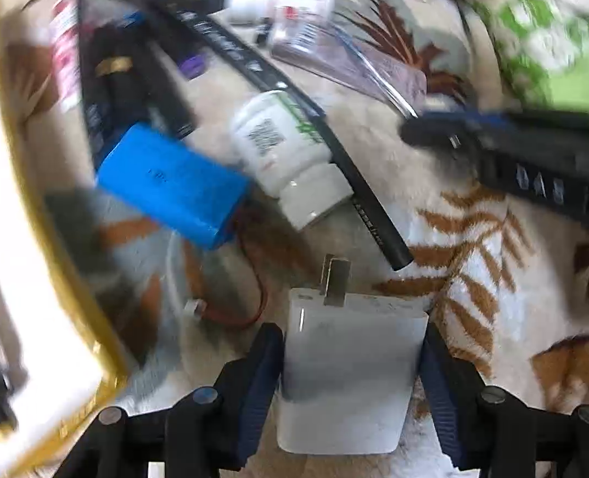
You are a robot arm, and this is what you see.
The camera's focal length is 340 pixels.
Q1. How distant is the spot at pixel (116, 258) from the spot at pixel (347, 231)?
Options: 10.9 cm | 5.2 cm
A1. 10.9 cm

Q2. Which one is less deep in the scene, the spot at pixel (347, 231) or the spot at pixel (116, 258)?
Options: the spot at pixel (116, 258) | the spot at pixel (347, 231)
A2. the spot at pixel (116, 258)

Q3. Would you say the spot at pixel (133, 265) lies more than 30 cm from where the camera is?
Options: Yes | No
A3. No

